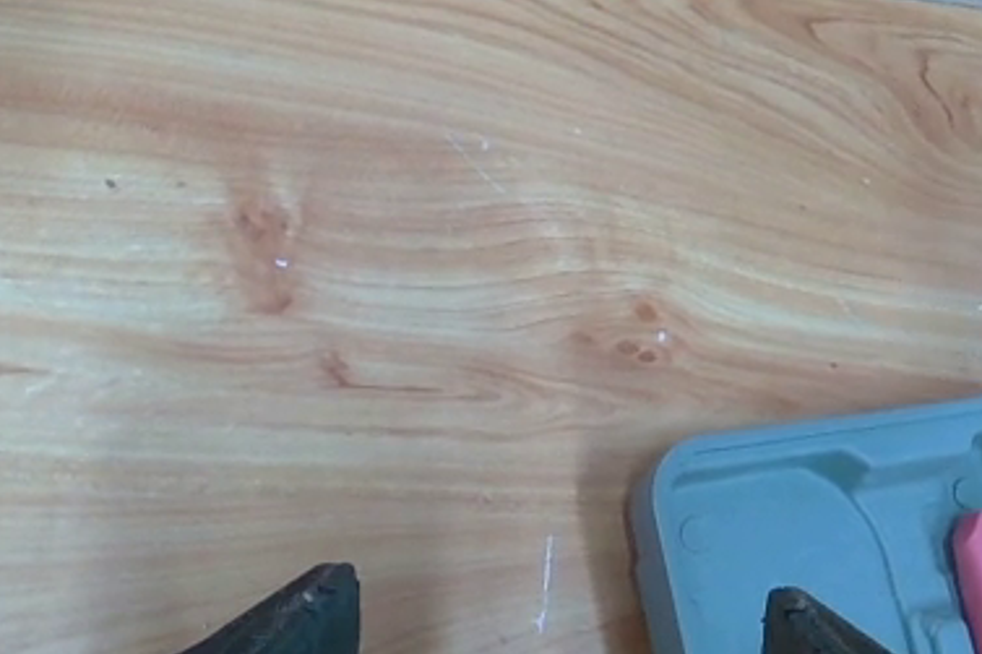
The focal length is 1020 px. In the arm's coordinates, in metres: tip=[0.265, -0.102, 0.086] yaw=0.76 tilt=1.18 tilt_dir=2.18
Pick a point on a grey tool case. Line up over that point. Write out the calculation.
Grey tool case: at (840, 511)
Where the gripper would land: (439, 652)
Offset right in the picture ≈ 0.098 m
Offset up in the picture ≈ 0.041 m
Picture right, in the arm's axes = (cos(yaw), sin(yaw)) = (cos(0.76), sin(0.76)) = (0.725, 0.689)
Picture up, in the arm's axes = (-sin(yaw), cos(yaw)) = (-0.689, 0.725)
Move = offset right × picture right + offset up × picture up = 0.098 × (0.725, 0.689) + 0.041 × (-0.689, 0.725) = (0.043, 0.097) m
New position = tip + move = (0.265, -0.102) + (0.043, 0.097) = (0.308, -0.005) m
Length of the move = √(0.043² + 0.097²) = 0.106 m
Lined up before moving (within 0.02 m)? 0.106 ≥ 0.02, so no
